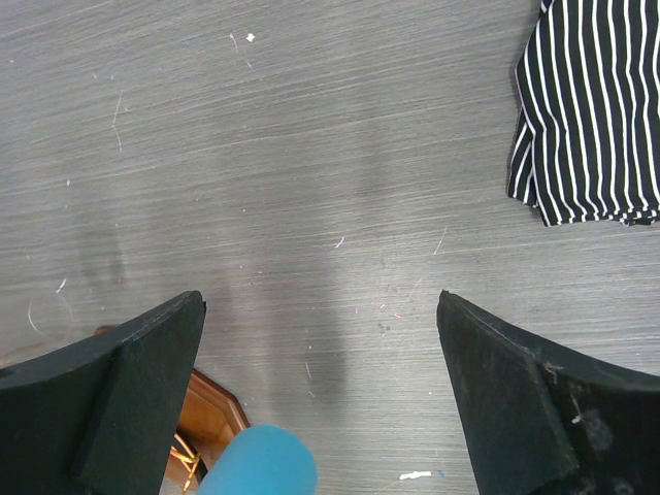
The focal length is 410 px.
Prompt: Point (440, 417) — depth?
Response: roughly 0.391 metres

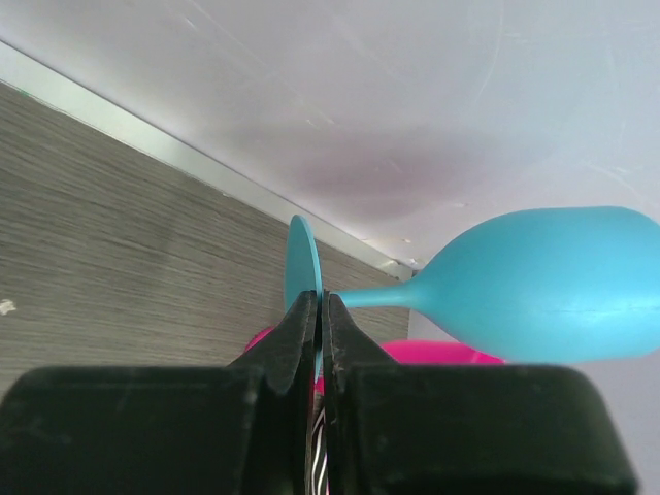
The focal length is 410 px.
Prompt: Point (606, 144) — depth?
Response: roughly 0.228 metres

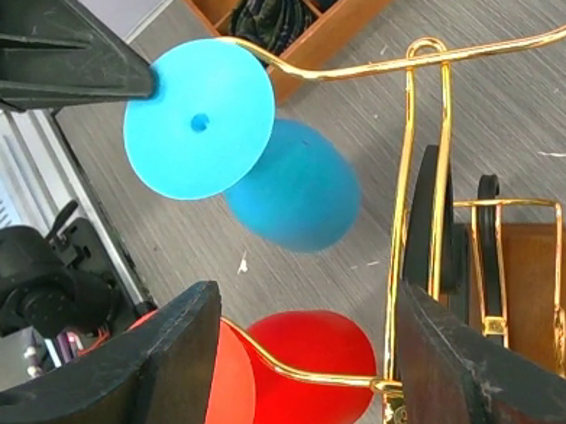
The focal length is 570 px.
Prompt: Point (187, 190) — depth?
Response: roughly 0.257 metres

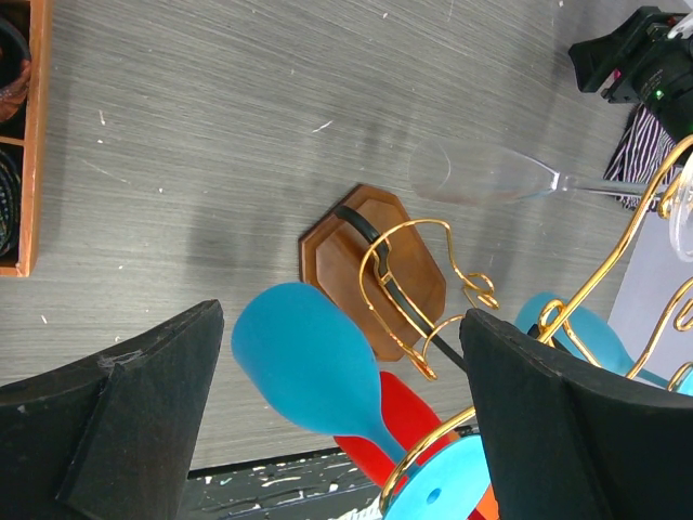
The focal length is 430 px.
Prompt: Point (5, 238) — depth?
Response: roughly 0.277 metres

